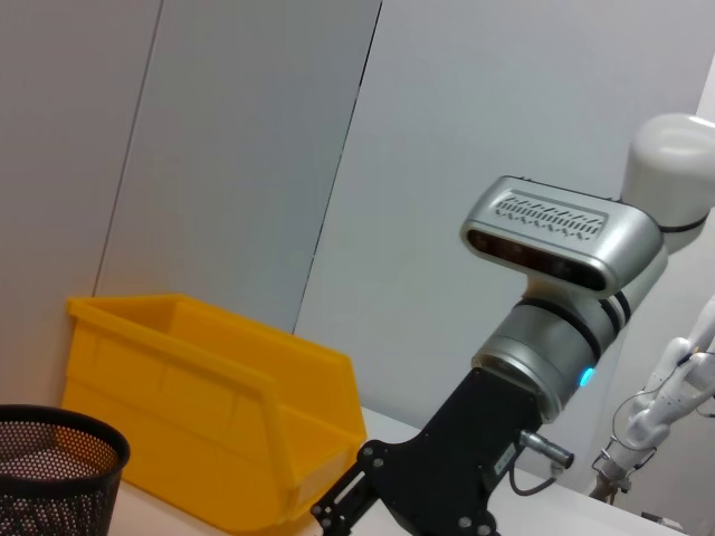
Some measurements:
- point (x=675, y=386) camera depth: 71.5 inches
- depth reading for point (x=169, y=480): 19.3 inches
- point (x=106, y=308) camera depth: 21.3 inches
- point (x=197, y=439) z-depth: 18.8 inches
